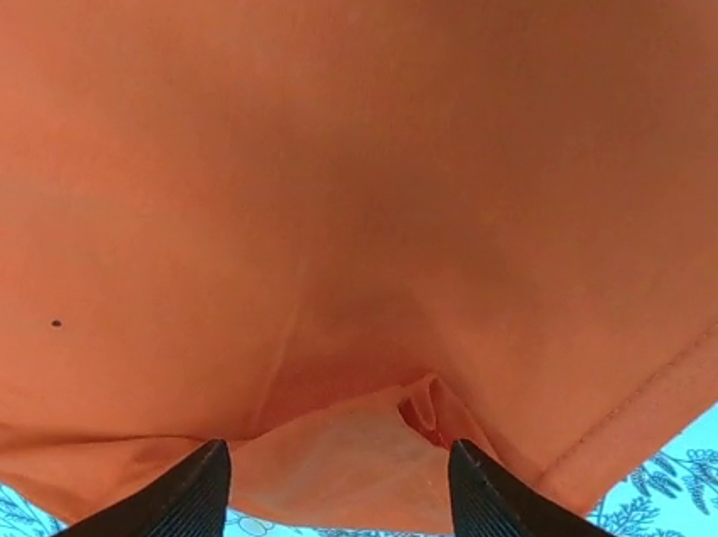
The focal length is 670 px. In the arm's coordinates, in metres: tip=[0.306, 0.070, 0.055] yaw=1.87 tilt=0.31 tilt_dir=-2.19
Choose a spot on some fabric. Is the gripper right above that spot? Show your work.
Fabric: at (340, 216)
Where the gripper would land: (369, 345)
Gap right in the image: about -0.008 m
Gap up in the image: about 0.037 m
Image right, in the arm's axes = (cos(yaw), sin(yaw)) = (cos(1.87), sin(1.87)) = (-0.295, 0.956)
Image up, in the arm's axes = (-sin(yaw), cos(yaw)) = (-0.956, -0.295)
Move = gap right * image right + gap up * image up = -0.008 * (-0.295, 0.956) + 0.037 * (-0.956, -0.295) = (-0.033, -0.019) m
New position = tip + move = (0.306, 0.070) + (-0.033, -0.019) = (0.273, 0.051) m
Length of the move = sqrt((-0.033)^2 + (-0.019)^2) = 0.038 m
Lined up (within 0.02 m)? 0.038 >= 0.02, so no
